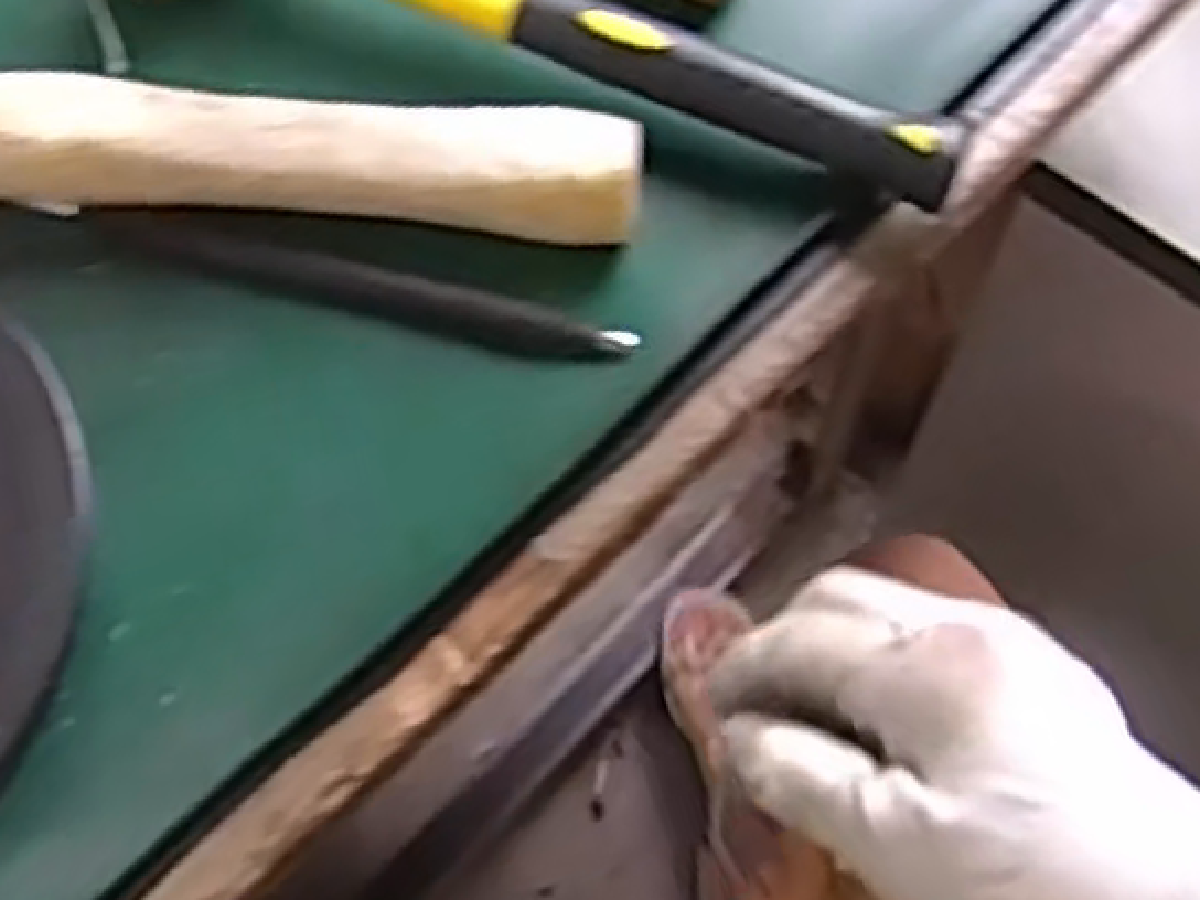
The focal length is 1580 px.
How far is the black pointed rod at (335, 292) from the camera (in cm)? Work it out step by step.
Edges: (96, 219), (633, 356)
Physical span ~ 15.6 cm
Span in the image = sqrt((633 - 96)**2 + (356 - 219)**2) = 554 px
Distance from the camera = focal length * physical span / span in the image = 1580 * 15.6 / 554 = 44.5 cm
